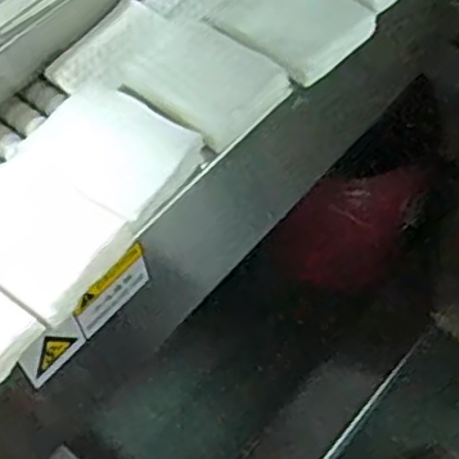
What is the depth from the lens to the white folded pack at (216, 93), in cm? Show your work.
Opposite edges: (137, 36), (260, 123)
Physical size across the view ≈ 10.2 cm
Size in the image = sqrt((260 - 137)^2 + (123 - 36)^2) = 151 px
Focal length ≈ 790 px
Distance = focal length * physical size / size in the image = 790 * 10.2 / 151 = 53.4 cm
